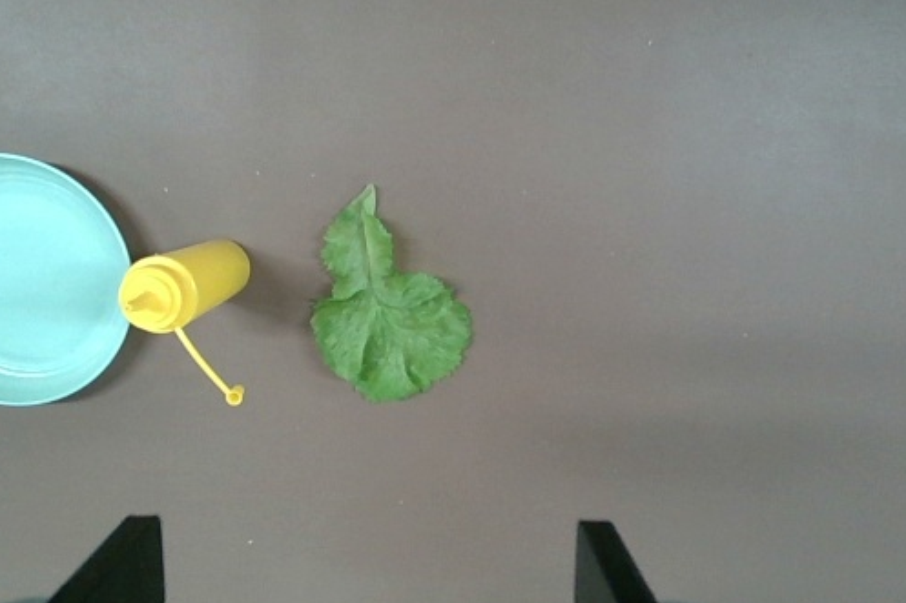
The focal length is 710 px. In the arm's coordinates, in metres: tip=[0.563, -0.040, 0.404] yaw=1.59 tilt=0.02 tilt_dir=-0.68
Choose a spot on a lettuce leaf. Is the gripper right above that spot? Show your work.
Lettuce leaf: at (385, 317)
Spot straight below the gripper: (409, 290)
Gap right in the picture ≈ -0.019 m
Gap up in the picture ≈ -0.022 m
Picture right, in the arm's axes = (cos(yaw), sin(yaw)) = (cos(1.59), sin(1.59)) = (-0.019, 1.000)
Picture up, in the arm's axes = (-sin(yaw), cos(yaw)) = (-1.000, -0.019)
Move = gap right × picture right + gap up × picture up = -0.019 × (-0.019, 1.000) + (-0.022) × (-1.000, -0.019) = (0.022, -0.019) m
New position = tip + move = (0.563, -0.040) + (0.022, -0.019) = (0.585, -0.059) m
Distance to move = √(0.022² + (-0.019)²) = 0.029 m
Lined up (within 0.02 m)? 0.029 ≥ 0.02, so no
